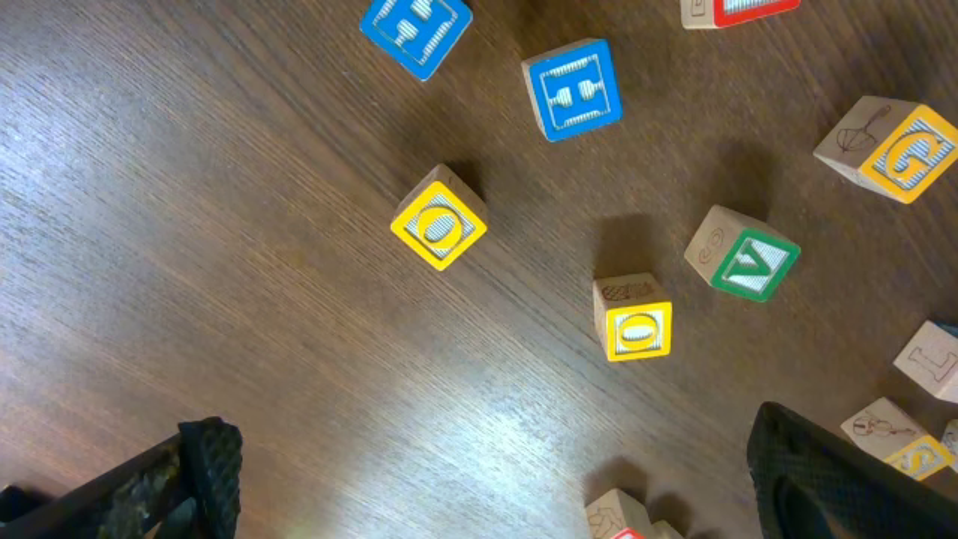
Question: Scanning this photo from bottom to top, which of the blue block near [571, 75] or the yellow-faced wooden block near [630, 298] do you reach last?
Answer: the blue block

Question: Suppose the wooden letter block near [440, 214] and the yellow-faced wooden block near [630, 298] switched positions. On which side of the wooden letter block near [440, 214] would the yellow-faced wooden block near [630, 298] then be, right or left?
Answer: left

Question: If the blue block near [571, 75] were turned to face away from the green-edged block near [764, 255], which way would it face in the image, right or left?
Answer: left

Question: If this photo were turned upside down, would the wooden letter block near [440, 214] show up to the left or right of the green-edged block near [764, 255]?
Answer: right

Question: Zoomed in at the bottom of this image and scrolling up, which of the yellow-faced wooden block near [630, 298] or the wooden letter block near [440, 214] comes into view first?
Answer: the yellow-faced wooden block

